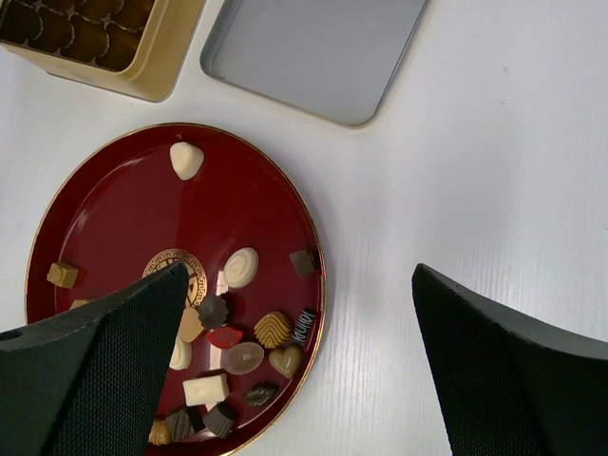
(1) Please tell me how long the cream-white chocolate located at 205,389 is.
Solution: Around 3.9 cm
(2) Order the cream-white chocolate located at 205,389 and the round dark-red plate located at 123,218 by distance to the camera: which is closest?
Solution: The cream-white chocolate
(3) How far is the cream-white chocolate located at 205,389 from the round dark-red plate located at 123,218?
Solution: Around 18.6 cm
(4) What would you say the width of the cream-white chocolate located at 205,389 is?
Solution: Around 2.1 cm
